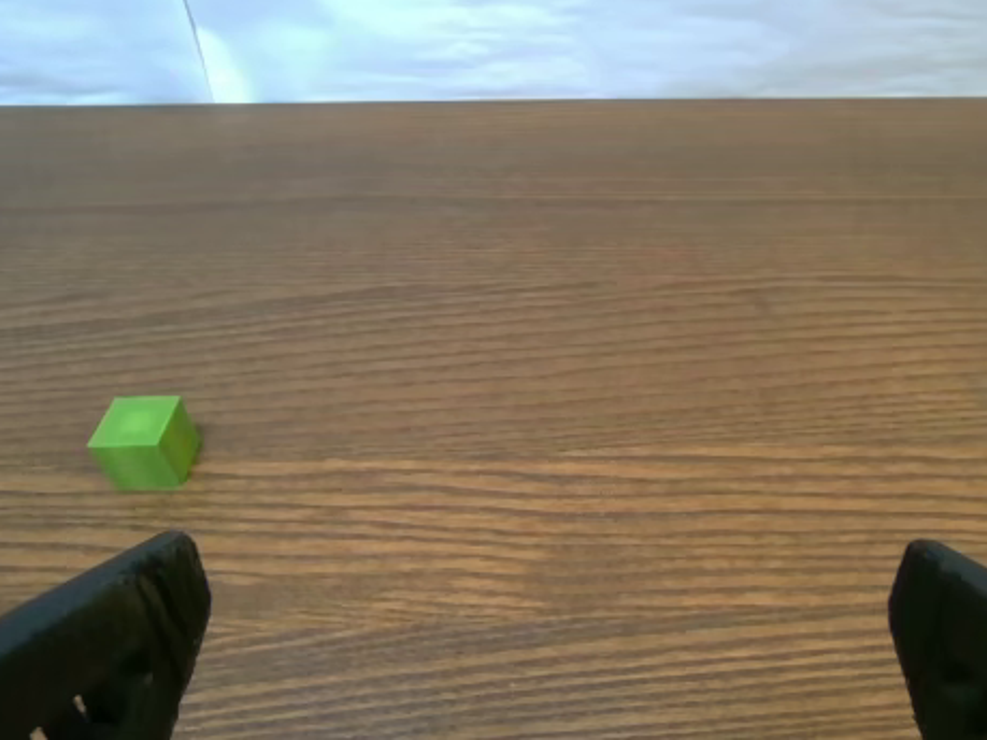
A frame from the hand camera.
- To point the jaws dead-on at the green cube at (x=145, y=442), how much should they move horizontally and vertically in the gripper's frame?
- 155 millimeters left / 80 millimeters down
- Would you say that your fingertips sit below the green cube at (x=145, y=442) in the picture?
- yes
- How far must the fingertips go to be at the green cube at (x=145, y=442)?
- roughly 226 millimeters
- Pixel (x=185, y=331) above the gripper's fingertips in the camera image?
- yes
